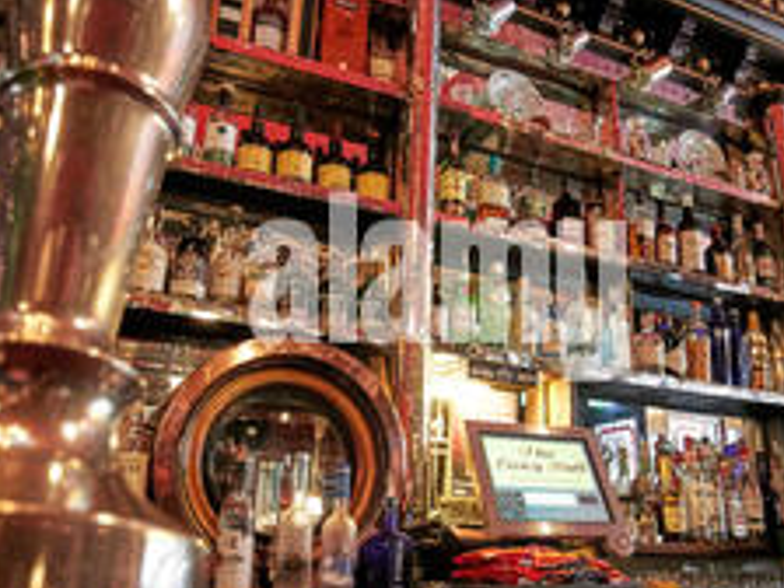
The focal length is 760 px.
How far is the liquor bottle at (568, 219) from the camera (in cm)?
305.6
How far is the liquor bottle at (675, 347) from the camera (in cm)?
318.8
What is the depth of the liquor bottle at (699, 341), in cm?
318.6
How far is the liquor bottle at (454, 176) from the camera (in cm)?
282.0
